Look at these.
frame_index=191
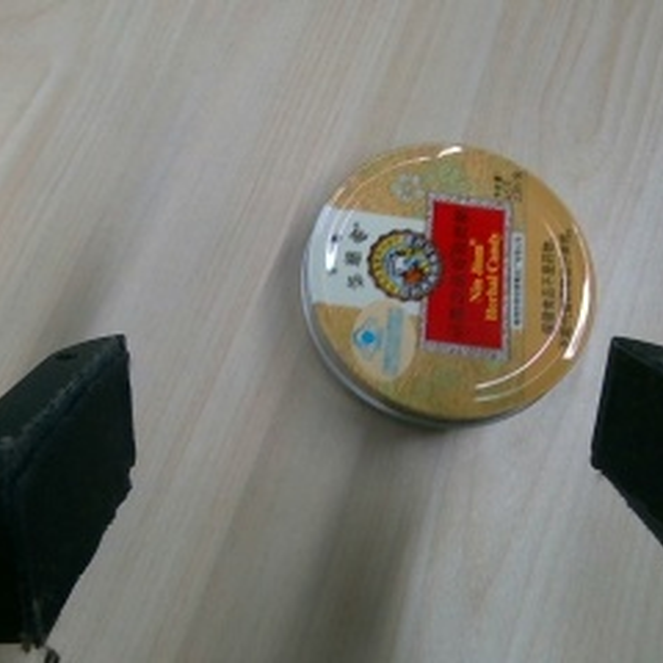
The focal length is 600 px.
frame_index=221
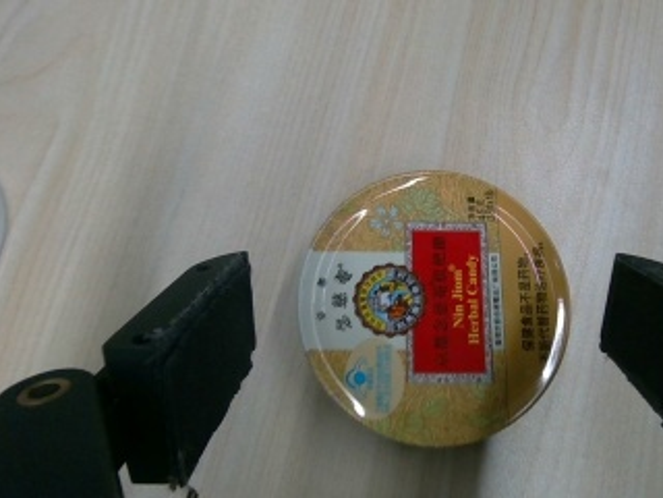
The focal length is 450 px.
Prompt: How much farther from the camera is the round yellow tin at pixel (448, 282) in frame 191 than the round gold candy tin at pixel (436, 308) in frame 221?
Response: 28 mm.

